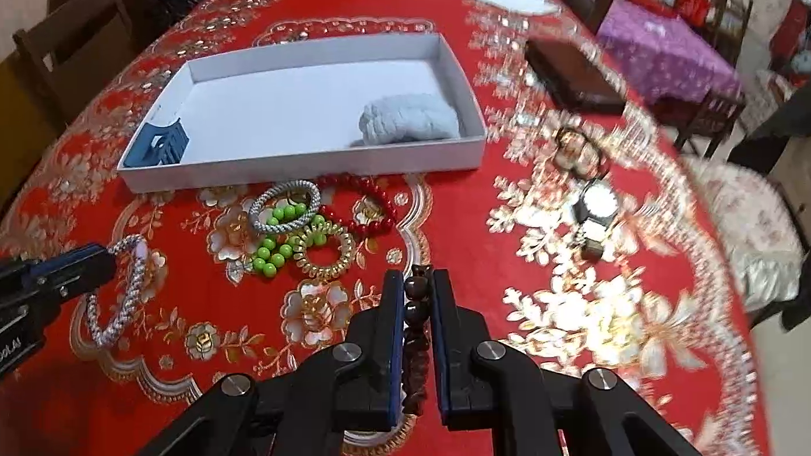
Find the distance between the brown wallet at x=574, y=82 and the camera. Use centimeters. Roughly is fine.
38
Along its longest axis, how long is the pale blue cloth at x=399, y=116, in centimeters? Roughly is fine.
8
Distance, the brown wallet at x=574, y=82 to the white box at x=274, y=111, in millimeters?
346
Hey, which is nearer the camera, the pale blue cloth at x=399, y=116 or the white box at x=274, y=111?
pale blue cloth
